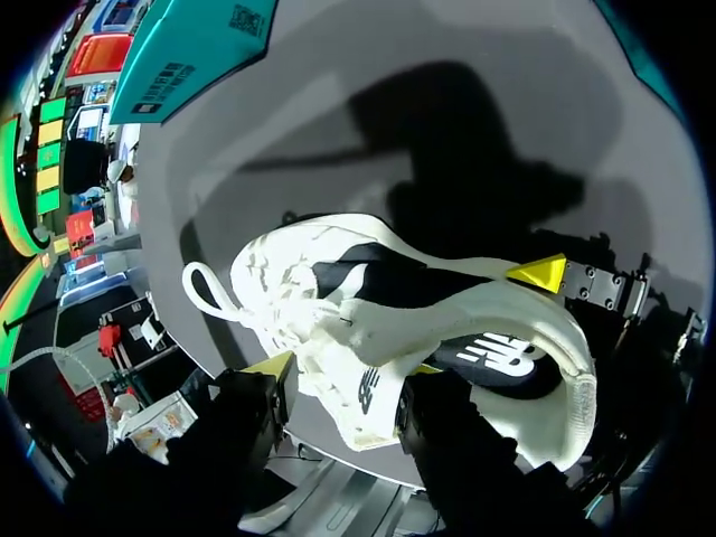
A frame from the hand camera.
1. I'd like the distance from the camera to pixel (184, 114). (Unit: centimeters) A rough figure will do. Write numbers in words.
Twenty-eight centimetres.
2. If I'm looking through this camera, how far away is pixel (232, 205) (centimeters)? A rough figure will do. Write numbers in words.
Twenty-six centimetres.
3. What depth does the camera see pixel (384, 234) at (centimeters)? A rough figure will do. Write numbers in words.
Eighteen centimetres.
